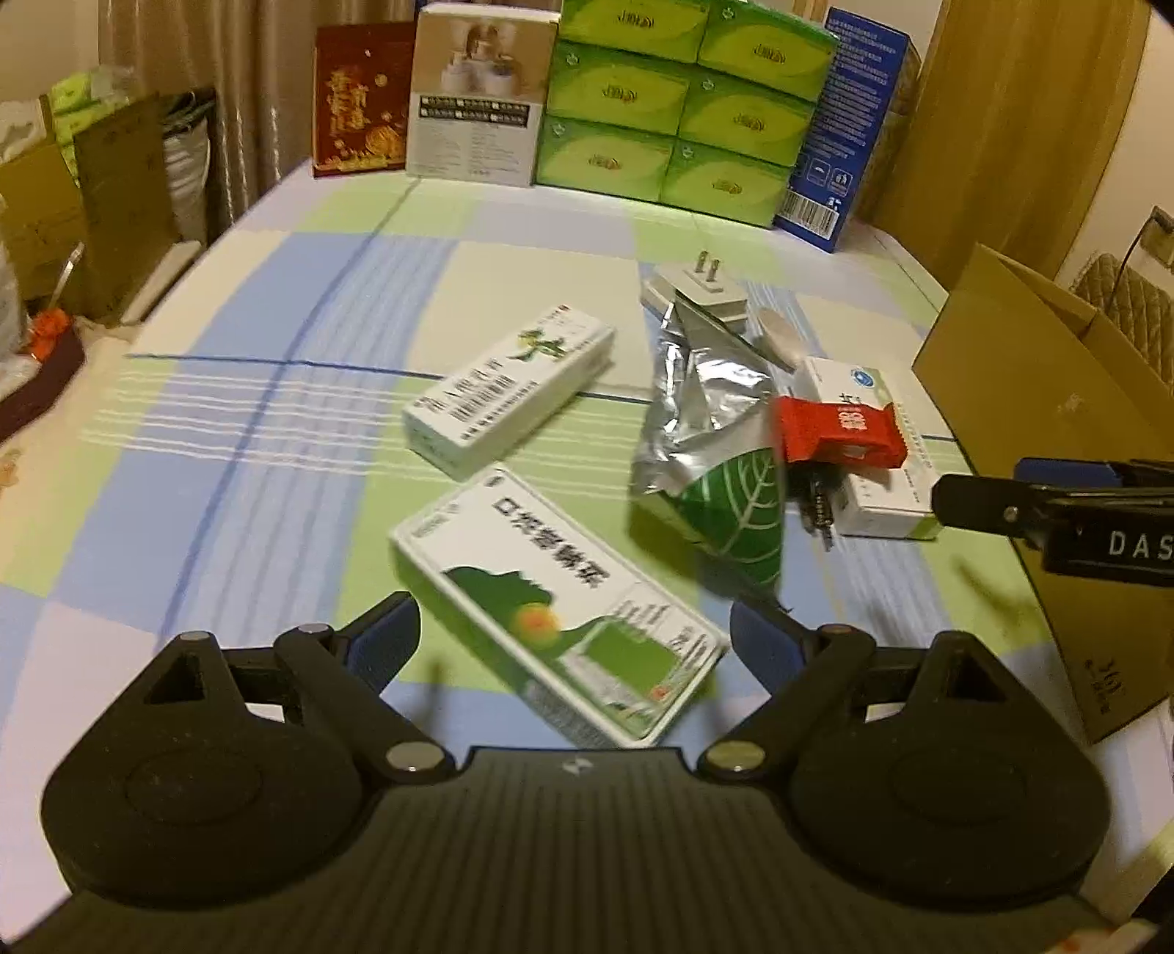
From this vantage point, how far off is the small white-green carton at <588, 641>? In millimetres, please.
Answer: Approximately 171 mm.
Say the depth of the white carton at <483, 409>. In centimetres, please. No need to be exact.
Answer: About 25 cm from the camera.
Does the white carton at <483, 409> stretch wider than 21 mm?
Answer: Yep.
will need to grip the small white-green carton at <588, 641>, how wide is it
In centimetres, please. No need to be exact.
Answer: 6 cm
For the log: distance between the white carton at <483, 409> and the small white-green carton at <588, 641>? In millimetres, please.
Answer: Around 122 mm.
